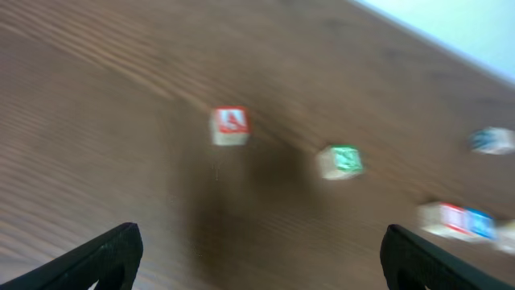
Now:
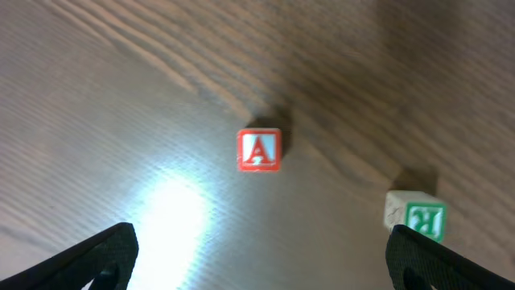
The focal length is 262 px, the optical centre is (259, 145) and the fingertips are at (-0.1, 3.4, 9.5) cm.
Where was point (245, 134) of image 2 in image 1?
[221, 109]
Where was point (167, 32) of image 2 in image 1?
[150, 63]
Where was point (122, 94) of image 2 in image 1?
[112, 102]
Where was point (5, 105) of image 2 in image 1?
out of view
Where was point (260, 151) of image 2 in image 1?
[233, 120]
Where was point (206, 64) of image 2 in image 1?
[180, 82]
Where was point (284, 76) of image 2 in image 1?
[235, 89]
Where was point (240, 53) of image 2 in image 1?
[203, 76]
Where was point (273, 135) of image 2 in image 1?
[242, 110]
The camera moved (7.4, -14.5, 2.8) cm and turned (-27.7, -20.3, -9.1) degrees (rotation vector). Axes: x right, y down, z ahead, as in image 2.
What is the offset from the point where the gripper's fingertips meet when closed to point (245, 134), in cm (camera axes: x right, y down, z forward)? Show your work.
Match in image 1: (221, 109)
Lens distortion: small
Corrected for the turn = (221, 109) rotated by (27.7, 20.3, 9.1) degrees = (339, -44)
Disparity in y = -44 − 134 = -178 px
Pixels from centre = -44 − 145 = -189 px
Depth = (focal length × move down − pixels from centre × move ahead) / disparity = (262 × (-14.5) − (-189) × 2.8) / (-178) = (-3799 − (-529.2)) / (-178) = -3269.8 / (-178) = 18.4 cm
Right of the camera = (x − centre x) × depth / focal length = (245 − 259) × 18.4 / 262 = -1.0 cm
Down from the camera = (y − centre y) × depth / focal length = (134 − 145) × 18.4 / 262 = -0.8 cm
Offset = (right, down, depth) − fingertips = (-1.0, -0.8, 18.4) − (-0.1, 3.4, 9.5) = (-0.9, -4.2, 8.9) cm
Would closing now pinch that exact spot? no
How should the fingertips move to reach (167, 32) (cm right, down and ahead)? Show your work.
Match in image 1: (150, 63)
Lens distortion: small
Corrected for the turn = (150, 63) rotated by (27.7, 20.3, 9.1) degrees = (260, -116)
Disparity in y = -116 − 32 = -148 px
Pixels from centre = -116 − 145 = -261 px
Depth = (focal length × move down − pixels from centre × move ahead) / disparity = (262 × (-14.5) − (-261) × 2.8) / (-148) = (-3799 − (-730.8)) / (-148) = -3068.2 / (-148) = 20.7 cm
Right of the camera = (x − centre x) × depth / focal length = (167 − 259) × 20.7 / 262 = -7.3 cm
Down from the camera = (y − centre y) × depth / focal length = (32 − 145) × 20.7 / 262 = -8.9 cm
Offset = (right, down, depth) − fingertips = (-7.3, -8.9, 20.7) − (-0.1, 3.4, 9.5) = (-7.2, -12.3, 11.2) cm
Would closing now pinch that exact spot? no
